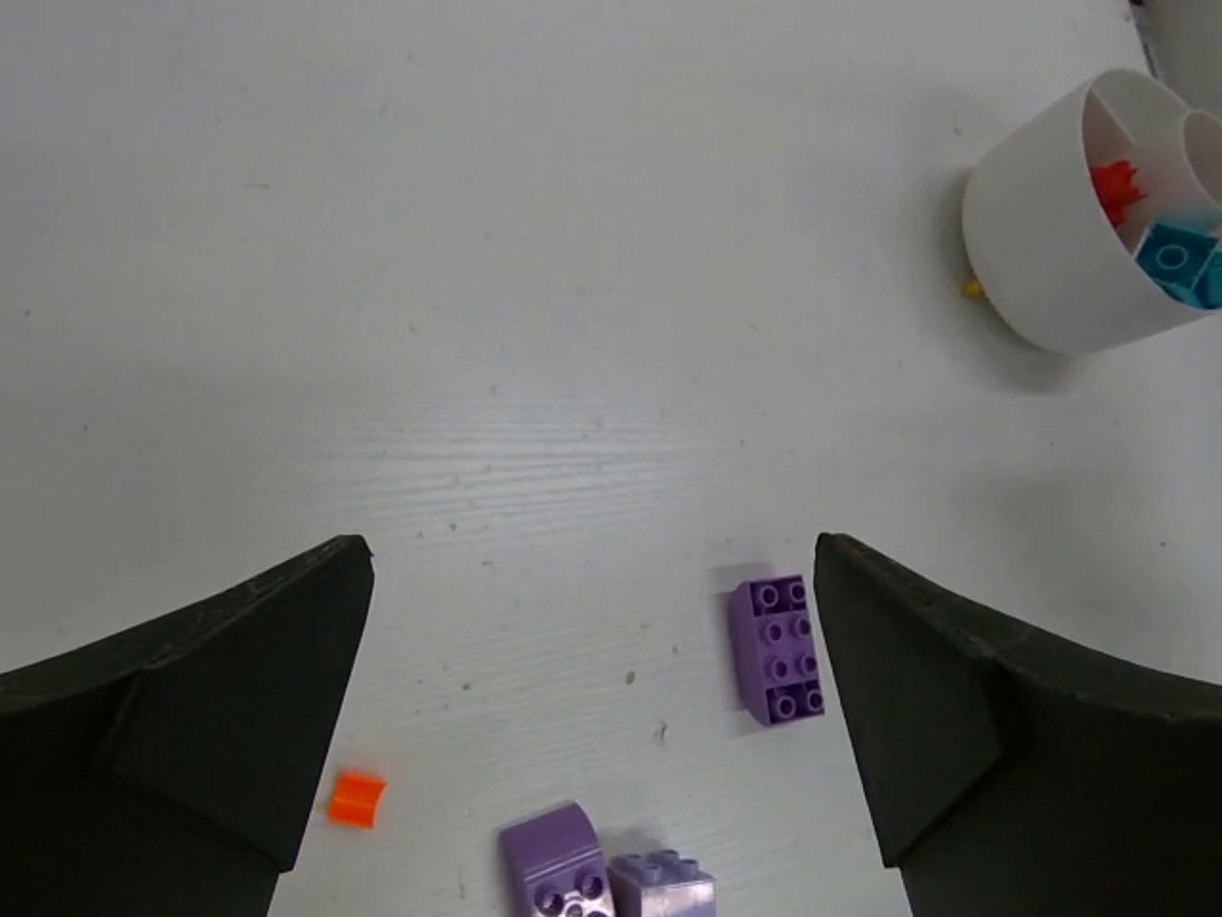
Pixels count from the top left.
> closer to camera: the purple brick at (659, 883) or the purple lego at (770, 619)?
the purple brick
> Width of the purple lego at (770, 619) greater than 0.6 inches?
yep
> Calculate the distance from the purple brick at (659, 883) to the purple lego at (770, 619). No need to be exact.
~5 inches
